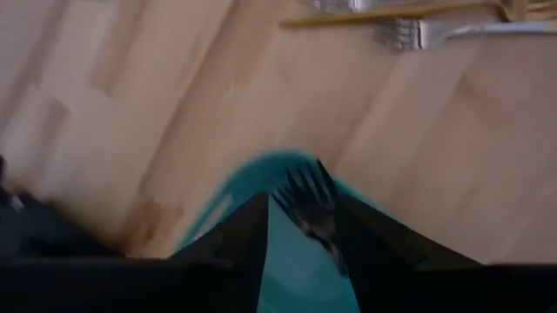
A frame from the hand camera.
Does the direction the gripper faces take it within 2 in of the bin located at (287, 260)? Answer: No.
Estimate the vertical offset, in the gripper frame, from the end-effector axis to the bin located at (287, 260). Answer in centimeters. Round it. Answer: down by 10
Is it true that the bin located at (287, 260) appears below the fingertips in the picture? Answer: Yes.
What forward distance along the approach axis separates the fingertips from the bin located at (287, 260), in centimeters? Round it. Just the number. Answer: 9
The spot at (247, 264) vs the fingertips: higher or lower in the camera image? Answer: Lower.
